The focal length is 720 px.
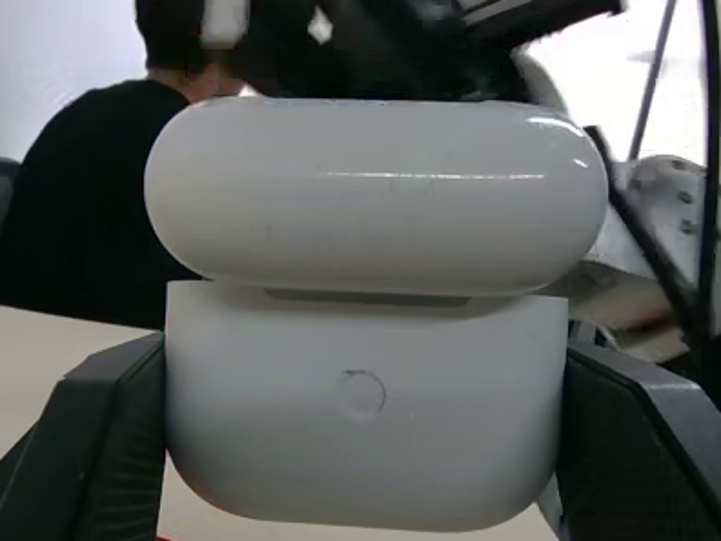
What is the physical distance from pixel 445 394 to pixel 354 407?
0.035ft

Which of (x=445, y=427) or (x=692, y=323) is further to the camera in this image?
(x=692, y=323)

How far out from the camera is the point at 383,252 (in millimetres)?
79

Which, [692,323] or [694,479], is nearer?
[694,479]

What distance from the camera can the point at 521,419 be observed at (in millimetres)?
84

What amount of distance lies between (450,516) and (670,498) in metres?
0.026

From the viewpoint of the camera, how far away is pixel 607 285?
234mm

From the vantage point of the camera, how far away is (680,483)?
6.6 cm

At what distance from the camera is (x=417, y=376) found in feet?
0.274

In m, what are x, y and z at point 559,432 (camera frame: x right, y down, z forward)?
(0.025, 0.020, 0.090)

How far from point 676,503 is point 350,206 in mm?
43

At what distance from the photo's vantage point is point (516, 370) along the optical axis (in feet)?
0.276

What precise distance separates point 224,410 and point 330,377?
0.014 metres

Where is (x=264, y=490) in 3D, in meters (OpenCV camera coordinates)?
(-0.012, 0.027, 0.086)

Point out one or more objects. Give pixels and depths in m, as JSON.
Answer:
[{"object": "case", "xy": [366, 403], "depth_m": 0.084}]

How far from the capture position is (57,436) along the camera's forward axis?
67mm

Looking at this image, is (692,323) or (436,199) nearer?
(436,199)

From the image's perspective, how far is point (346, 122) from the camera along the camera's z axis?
0.082 metres
